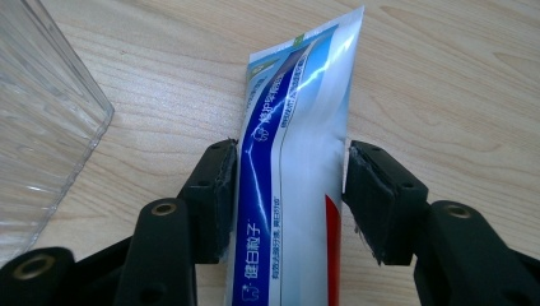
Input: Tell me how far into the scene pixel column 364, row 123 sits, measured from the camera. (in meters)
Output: 0.140 meters or so.
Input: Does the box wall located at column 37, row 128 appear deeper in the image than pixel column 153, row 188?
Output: no
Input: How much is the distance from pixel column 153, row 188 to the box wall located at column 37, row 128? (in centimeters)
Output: 4.5 centimeters or so.
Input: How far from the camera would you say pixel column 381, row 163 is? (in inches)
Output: I'd estimate 3.3 inches.
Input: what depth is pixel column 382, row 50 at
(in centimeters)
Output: Looks like 15.5 centimeters.
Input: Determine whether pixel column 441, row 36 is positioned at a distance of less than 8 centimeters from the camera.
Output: no
